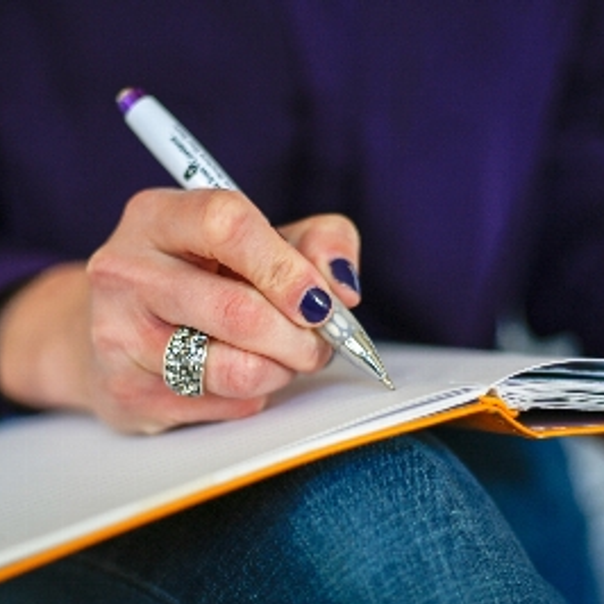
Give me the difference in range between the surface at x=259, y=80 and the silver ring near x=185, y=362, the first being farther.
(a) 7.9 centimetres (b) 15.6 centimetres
b
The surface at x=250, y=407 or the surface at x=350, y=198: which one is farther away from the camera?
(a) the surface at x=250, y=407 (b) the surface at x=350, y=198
b
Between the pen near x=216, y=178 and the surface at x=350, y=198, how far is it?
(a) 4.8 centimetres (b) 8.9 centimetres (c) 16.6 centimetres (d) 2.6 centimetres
c
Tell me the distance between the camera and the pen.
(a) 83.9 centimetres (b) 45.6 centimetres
b
